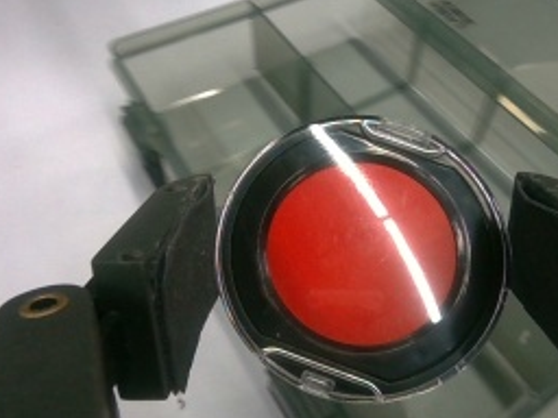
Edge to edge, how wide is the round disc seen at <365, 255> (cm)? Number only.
3.3
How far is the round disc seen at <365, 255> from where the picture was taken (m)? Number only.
0.089
